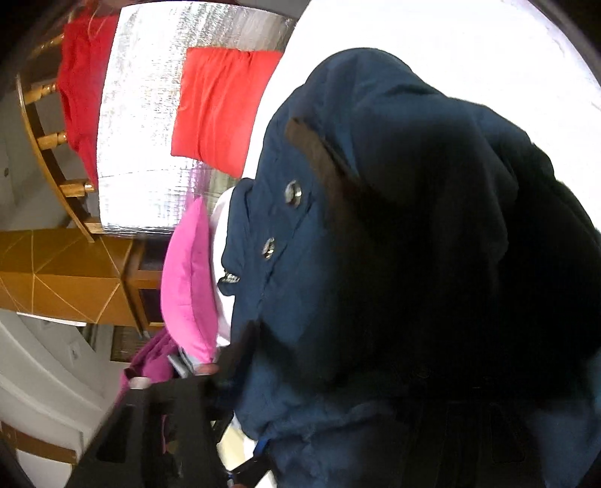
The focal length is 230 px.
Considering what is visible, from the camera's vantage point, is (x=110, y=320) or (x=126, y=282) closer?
(x=126, y=282)

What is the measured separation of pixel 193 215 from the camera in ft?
1.51

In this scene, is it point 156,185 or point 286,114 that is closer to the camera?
point 286,114

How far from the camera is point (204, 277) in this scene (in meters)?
0.51

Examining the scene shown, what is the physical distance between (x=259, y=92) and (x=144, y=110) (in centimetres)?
45.5

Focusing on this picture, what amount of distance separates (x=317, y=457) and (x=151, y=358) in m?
0.91

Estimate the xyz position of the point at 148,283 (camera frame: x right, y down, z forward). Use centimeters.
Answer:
(-64.3, 8.1, 79.8)

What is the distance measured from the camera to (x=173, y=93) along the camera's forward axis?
51.8 centimetres

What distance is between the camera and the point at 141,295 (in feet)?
2.67

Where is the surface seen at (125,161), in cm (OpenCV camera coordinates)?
(-67.0, -38.4, 60.6)

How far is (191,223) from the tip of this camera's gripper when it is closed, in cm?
43.4

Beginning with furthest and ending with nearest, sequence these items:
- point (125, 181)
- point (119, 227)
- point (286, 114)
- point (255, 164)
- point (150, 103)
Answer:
point (119, 227)
point (125, 181)
point (150, 103)
point (255, 164)
point (286, 114)

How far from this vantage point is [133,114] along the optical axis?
19.77 inches

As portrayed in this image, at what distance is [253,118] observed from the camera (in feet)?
1.57

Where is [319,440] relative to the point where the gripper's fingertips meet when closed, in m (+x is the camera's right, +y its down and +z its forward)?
(0.010, 0.098, 0.010)

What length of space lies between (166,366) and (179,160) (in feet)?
2.51

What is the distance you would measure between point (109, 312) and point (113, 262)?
271mm

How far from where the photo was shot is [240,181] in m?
0.30

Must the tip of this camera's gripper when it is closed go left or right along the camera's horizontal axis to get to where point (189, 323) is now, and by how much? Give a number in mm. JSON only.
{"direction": "left", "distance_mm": 269}

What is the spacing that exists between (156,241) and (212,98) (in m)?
0.69

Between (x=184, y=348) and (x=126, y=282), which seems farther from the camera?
(x=126, y=282)

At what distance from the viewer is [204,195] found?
85.1 centimetres

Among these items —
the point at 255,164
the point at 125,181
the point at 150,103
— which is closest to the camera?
the point at 255,164

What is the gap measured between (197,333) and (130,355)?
167.65 inches

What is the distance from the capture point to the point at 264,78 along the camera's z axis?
0.43 metres

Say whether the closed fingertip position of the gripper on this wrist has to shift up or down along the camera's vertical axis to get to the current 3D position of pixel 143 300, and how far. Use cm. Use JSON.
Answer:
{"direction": "down", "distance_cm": 12.1}

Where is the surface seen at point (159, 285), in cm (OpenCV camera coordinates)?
(-60.8, 9.0, 83.0)
